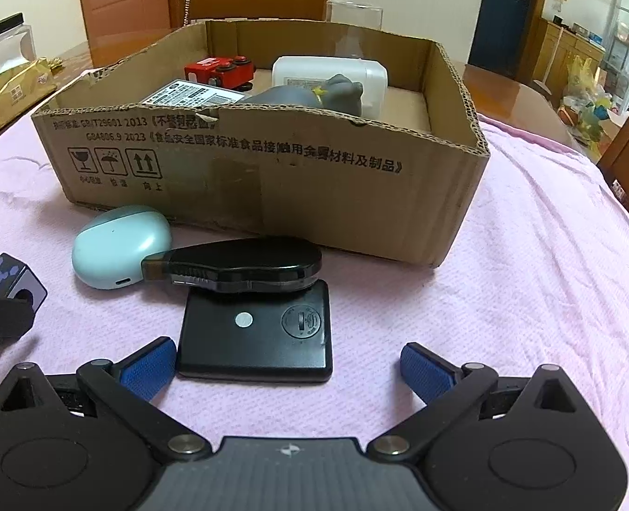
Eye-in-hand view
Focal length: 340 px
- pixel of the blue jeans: Can't see any blue jeans.
- point (x=377, y=300) z distance from camera: 0.17 m.
- open cardboard box in frame: Yes.
